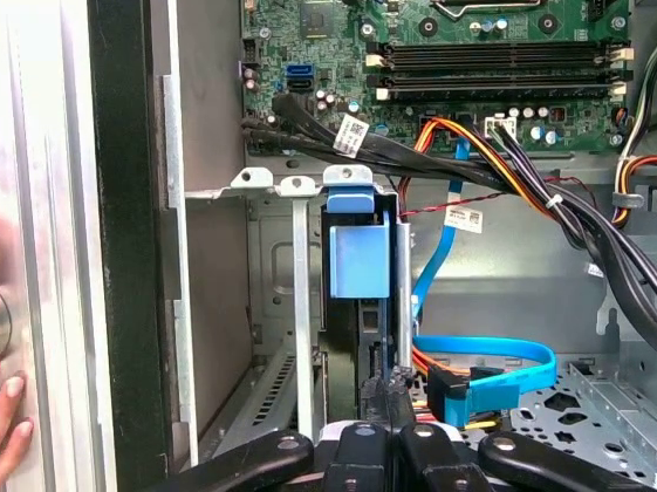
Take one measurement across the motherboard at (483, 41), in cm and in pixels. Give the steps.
Real span ≈ 23.6 cm
Opposite edges: (244, 41), (627, 41)
Span in the image = 627 - 244 = 383 px
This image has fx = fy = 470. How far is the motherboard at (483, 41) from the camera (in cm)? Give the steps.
Depth = focal length * real span / span in the image = 470 * 23.6 / 383 = 29.0 cm
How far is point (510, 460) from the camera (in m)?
0.102
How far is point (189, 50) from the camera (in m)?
0.222
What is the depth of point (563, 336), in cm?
32.3
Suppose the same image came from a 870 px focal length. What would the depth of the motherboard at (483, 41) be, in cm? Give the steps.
Depth = focal length * real span / span in the image = 870 * 23.6 / 383 = 53.6 cm
